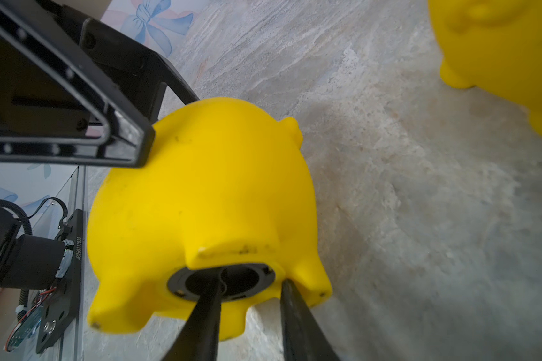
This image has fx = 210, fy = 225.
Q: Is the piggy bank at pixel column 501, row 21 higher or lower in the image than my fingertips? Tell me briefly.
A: The piggy bank at pixel column 501, row 21 is higher in the image.
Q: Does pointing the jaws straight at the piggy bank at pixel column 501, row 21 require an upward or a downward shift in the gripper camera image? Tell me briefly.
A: Needs to go up.
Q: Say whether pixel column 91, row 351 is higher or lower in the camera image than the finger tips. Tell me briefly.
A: Pixel column 91, row 351 is lower in the camera image.
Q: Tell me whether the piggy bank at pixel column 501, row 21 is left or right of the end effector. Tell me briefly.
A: Should be right.
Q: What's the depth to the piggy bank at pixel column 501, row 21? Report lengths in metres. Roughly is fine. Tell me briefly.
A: The depth is 0.06 m.
